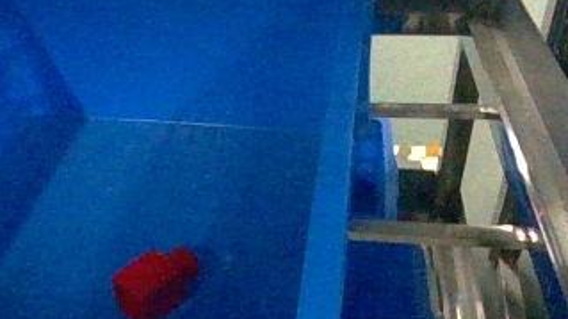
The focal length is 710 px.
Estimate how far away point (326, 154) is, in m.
0.342
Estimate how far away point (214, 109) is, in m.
0.655
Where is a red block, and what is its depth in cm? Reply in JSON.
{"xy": [152, 286], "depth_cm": 46.9}
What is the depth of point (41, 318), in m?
0.496
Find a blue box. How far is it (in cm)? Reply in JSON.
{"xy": [72, 116], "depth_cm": 69.2}
